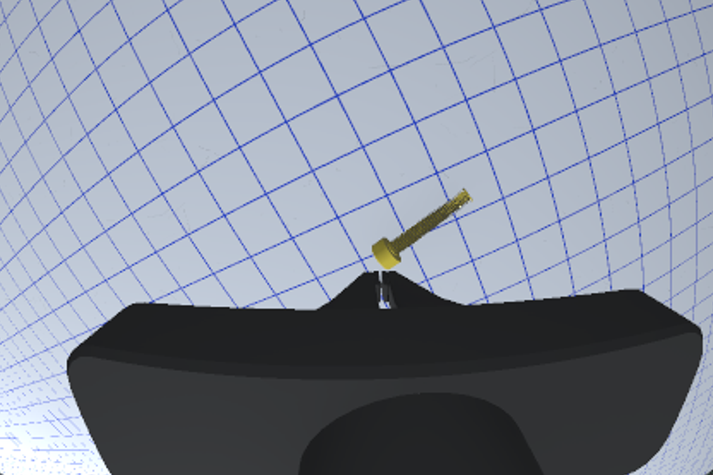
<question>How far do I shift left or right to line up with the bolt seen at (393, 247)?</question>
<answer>Maybe 0.9 centimeters right.</answer>
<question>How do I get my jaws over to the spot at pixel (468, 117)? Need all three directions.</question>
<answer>To get to the spot at pixel (468, 117): 4.4 centimeters right, 7.0 centimeters up and 2.8 centimeters forward.</answer>
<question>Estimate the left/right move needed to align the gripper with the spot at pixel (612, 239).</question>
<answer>Estimate: 14.5 centimeters right.</answer>
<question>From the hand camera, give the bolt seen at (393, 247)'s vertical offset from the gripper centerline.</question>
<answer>Nudge it 0.5 centimeters up.</answer>
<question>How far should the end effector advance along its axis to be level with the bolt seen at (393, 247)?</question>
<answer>The bolt seen at (393, 247) is 3.1 centimeters ahead.</answer>
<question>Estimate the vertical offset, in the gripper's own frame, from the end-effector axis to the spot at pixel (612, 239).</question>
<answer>I'd say 0.5 centimeters up.</answer>
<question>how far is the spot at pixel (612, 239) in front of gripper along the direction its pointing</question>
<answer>Roughly 3.7 centimeters.</answer>
